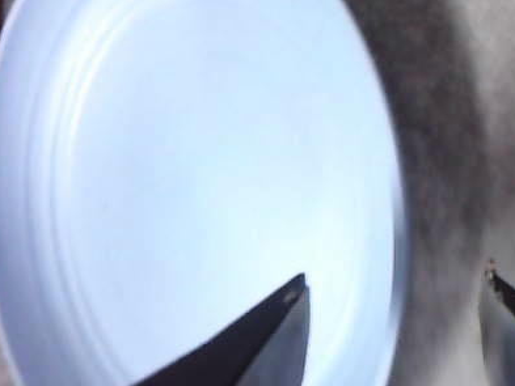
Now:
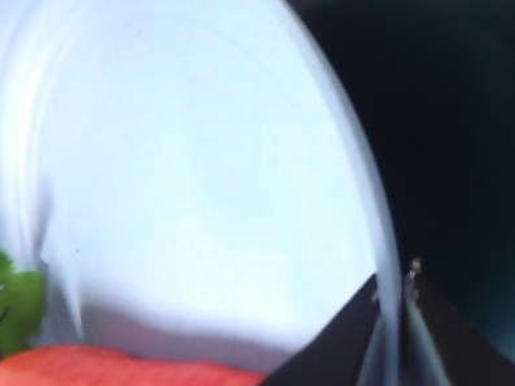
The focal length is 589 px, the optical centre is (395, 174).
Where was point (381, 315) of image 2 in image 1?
on the gripper
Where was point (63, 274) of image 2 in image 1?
out of view
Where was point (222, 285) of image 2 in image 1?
out of view
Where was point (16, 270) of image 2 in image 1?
out of view
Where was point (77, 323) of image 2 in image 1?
out of view
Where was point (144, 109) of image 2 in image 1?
out of view
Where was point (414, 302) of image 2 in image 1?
on the gripper
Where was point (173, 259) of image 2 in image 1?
out of view
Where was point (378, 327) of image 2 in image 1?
on the gripper
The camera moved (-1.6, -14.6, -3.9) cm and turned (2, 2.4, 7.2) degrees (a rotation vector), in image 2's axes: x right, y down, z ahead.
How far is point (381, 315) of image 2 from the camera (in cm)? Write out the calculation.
In image 1: it moves with the camera, so can't triangulate
Depth: about 11.0 cm
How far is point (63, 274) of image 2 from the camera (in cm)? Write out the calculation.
In image 1: out of view, so can't triangulate
Depth: about 21.7 cm
